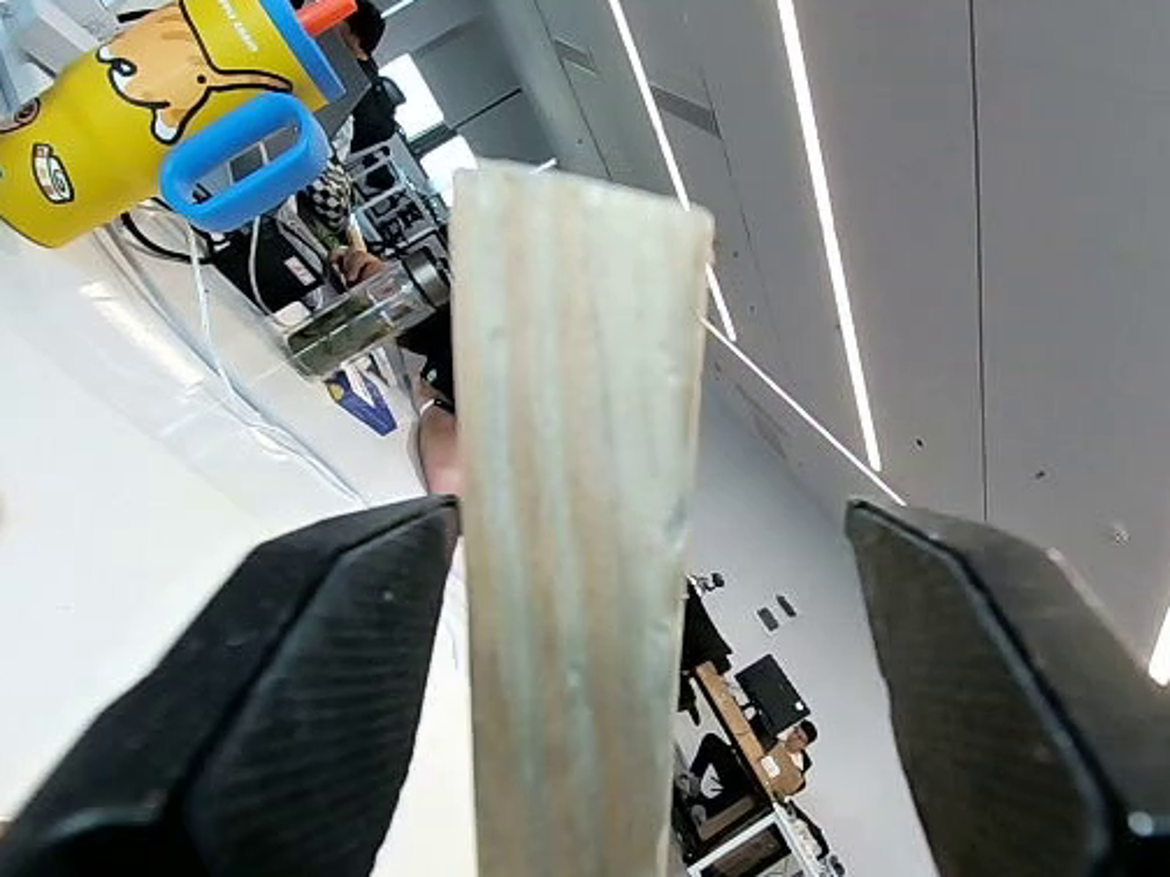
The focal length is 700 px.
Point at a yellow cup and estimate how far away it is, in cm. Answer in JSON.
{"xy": [82, 151], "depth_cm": 39.7}
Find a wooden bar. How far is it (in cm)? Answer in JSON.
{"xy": [576, 300], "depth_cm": 7.9}
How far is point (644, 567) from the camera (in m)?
0.09
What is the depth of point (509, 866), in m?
0.09
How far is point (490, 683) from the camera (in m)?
0.09
